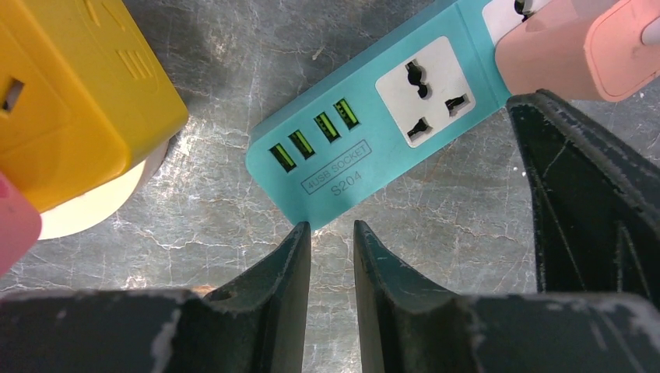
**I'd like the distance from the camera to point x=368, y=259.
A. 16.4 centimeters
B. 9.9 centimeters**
B. 9.9 centimeters

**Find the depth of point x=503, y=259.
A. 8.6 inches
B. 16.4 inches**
A. 8.6 inches

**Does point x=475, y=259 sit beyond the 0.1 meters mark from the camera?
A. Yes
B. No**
A. Yes

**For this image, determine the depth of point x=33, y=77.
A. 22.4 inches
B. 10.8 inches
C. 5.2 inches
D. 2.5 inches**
D. 2.5 inches

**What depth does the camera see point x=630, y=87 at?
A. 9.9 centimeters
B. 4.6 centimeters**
A. 9.9 centimeters

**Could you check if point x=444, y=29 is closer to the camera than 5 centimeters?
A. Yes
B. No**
B. No

